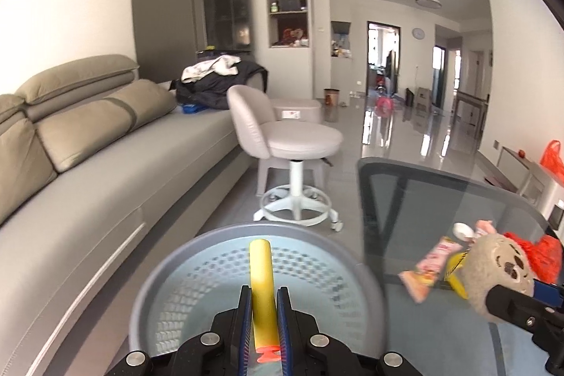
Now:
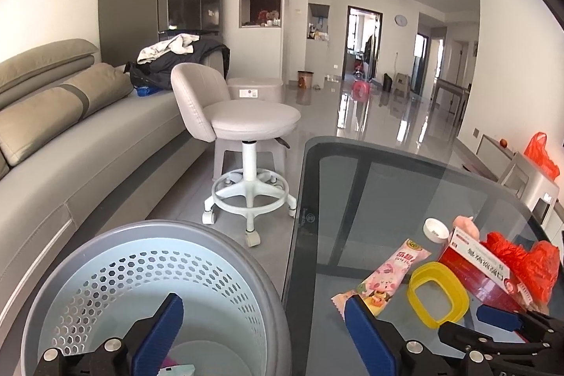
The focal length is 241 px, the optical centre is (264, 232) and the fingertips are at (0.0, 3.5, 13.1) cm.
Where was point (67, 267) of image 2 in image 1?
[176, 259]
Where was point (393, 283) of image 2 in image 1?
[439, 264]
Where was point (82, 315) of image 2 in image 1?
[181, 303]
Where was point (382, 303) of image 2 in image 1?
[434, 277]
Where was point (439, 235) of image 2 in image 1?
[465, 235]
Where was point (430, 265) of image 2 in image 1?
[462, 254]
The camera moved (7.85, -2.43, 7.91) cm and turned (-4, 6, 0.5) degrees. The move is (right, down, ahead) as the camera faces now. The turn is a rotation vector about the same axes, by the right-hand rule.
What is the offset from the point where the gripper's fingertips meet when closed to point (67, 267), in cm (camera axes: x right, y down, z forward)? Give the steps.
In image 1: (176, 259)
Lens distortion: too large to triangulate
Depth by eye ≈ 19.8 cm
Right of the camera ≈ -21.8 cm
Down from the camera ≈ 3.8 cm
From the fingertips = (right, down, depth) - fingertips = (-21.8, 3.8, 19.8) - (0.0, 3.5, 13.1) = (-21.8, 0.3, 6.7) cm
Would the fingertips close on that exact spot? no
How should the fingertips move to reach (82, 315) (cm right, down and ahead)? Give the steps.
In image 1: (181, 303)
Lens distortion: too large to triangulate
Depth by eye ≈ 21.9 cm
Right of the camera ≈ -22.3 cm
Down from the camera ≈ 10.1 cm
From the fingertips = (right, down, depth) - fingertips = (-22.3, 10.1, 21.9) - (0.0, 3.5, 13.1) = (-22.3, 6.6, 8.8) cm
Would the fingertips close on that exact spot? no
